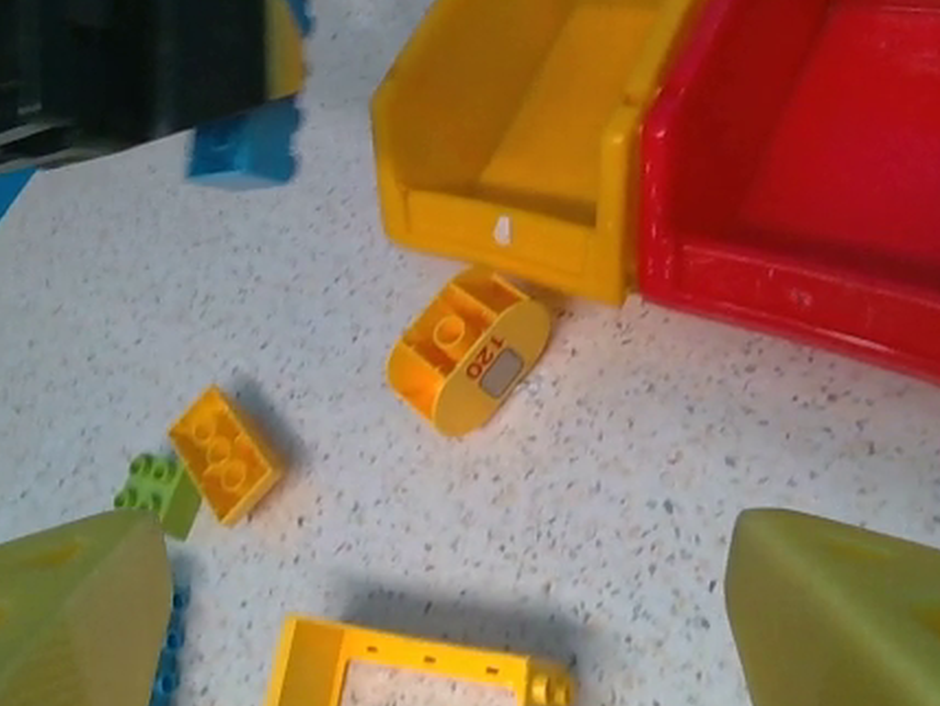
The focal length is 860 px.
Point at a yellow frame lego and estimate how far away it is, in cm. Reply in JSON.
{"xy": [314, 647], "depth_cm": 30.7}
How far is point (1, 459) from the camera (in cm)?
47.7
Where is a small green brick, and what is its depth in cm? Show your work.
Position in the image: (158, 487)
Opposite edges: (129, 476), (196, 509)
Size in the image = sqrt((196 - 129)**2 + (509 - 476)**2) = 75 px
Physical size ~ 3.5 cm
Distance = focal length * physical size / size in the image = 860 * 3.5 / 75 = 40.1 cm
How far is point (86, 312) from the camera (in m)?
0.513
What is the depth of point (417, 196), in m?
0.372
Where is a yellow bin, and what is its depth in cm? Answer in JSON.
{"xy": [509, 106], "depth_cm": 42.4}
